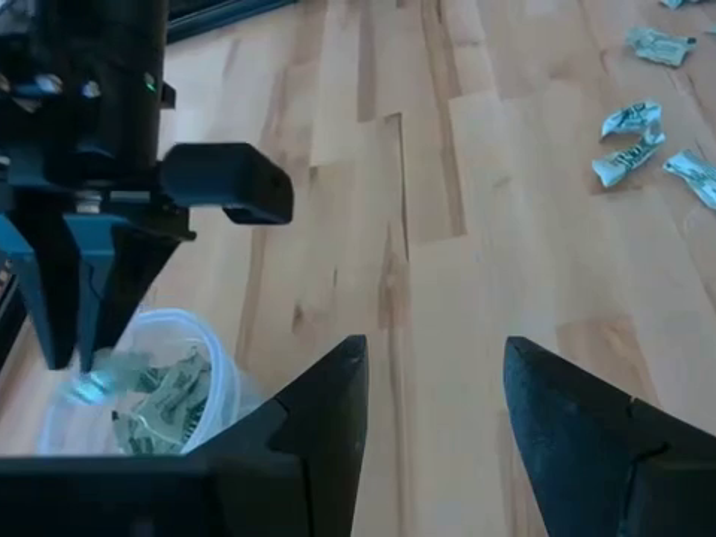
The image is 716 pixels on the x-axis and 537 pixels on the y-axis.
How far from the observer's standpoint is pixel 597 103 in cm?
36.6

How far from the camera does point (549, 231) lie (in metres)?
0.318

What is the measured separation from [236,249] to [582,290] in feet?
0.893

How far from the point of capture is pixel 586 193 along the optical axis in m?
0.325

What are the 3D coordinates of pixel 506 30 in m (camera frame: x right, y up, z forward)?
(0.143, 0.229, 0.455)

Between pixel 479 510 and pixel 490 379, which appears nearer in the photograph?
pixel 479 510

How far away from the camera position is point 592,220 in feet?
1.020

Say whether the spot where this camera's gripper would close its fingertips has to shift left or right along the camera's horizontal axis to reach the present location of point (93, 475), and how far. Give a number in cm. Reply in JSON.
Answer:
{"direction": "left", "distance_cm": 3.8}

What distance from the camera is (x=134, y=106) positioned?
8.49 inches

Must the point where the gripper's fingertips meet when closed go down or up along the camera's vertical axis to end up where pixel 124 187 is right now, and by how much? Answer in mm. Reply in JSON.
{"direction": "up", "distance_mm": 54}

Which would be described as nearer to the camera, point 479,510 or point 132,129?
point 132,129

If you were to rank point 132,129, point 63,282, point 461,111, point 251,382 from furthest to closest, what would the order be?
point 461,111 > point 251,382 > point 63,282 > point 132,129

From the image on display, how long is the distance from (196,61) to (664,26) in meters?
0.524

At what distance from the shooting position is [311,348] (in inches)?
13.14

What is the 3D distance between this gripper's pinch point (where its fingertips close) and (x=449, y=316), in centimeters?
20.6

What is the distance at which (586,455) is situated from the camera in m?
0.067

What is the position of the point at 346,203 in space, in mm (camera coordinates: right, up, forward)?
(-8, 53, 399)

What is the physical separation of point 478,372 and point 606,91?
25.4cm

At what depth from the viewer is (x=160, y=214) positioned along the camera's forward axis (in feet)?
0.731

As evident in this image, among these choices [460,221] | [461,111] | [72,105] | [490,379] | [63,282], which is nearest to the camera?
[72,105]

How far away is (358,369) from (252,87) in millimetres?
523

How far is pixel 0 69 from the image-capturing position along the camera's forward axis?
164 millimetres

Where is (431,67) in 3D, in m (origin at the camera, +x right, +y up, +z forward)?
(0.072, 0.193, 0.461)

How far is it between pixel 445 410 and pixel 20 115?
239 mm

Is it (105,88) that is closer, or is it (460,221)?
(105,88)

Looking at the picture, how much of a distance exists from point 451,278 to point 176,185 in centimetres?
19.0

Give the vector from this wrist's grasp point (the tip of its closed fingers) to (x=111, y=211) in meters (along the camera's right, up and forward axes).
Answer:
(-0.118, 0.043, 0.095)
